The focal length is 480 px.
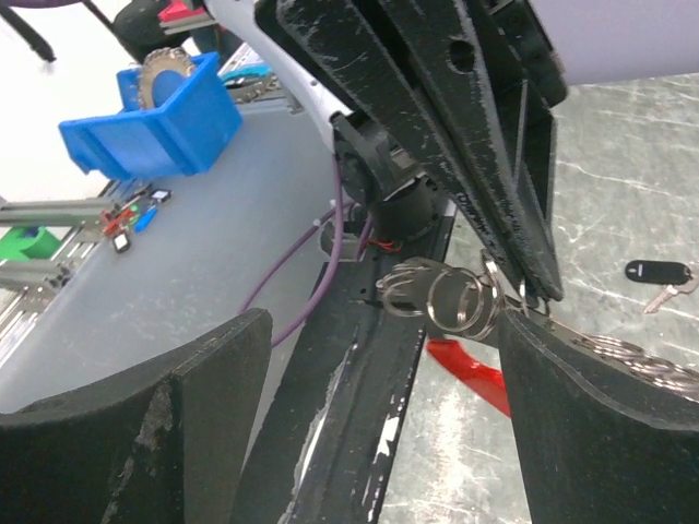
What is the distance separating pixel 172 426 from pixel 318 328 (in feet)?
1.210

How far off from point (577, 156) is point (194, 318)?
44.8 cm

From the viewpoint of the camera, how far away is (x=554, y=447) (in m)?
0.091

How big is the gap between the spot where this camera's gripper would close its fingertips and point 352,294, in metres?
0.319

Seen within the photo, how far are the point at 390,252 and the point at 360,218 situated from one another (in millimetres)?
57

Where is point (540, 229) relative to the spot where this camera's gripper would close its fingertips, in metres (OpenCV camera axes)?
(0.052, -0.029, 0.001)

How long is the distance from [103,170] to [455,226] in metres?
0.592

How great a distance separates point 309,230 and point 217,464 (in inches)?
17.48

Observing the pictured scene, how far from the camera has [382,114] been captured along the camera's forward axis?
150 millimetres

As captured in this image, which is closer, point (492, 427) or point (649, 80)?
point (492, 427)

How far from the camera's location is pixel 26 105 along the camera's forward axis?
4.791 ft

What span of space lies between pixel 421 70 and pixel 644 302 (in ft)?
1.047

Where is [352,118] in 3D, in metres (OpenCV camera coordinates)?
(0.003, -0.119, 0.395)

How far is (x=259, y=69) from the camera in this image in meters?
0.911

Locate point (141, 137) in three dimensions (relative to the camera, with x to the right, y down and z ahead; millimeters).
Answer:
(-289, -175, 694)

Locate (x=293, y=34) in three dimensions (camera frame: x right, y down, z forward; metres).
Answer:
(-0.017, -0.068, 0.144)

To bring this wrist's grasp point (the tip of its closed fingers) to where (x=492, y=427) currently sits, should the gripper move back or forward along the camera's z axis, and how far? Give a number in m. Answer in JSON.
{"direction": "forward", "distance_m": 0.194}

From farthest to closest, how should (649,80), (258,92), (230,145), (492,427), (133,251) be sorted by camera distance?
(258,92) > (230,145) > (133,251) > (649,80) > (492,427)

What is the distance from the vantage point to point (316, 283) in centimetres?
49.6

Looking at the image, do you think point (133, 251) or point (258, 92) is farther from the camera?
point (258, 92)

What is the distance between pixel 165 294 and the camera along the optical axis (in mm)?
575

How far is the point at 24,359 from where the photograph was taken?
0.591 meters

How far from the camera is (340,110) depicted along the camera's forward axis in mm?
401

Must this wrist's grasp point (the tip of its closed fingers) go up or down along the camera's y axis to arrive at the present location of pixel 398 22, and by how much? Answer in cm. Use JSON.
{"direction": "up", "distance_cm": 8.7}

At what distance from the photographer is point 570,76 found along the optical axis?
1.969ft

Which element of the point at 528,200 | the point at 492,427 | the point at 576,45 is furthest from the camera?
the point at 576,45

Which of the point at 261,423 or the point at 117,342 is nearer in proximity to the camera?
the point at 261,423
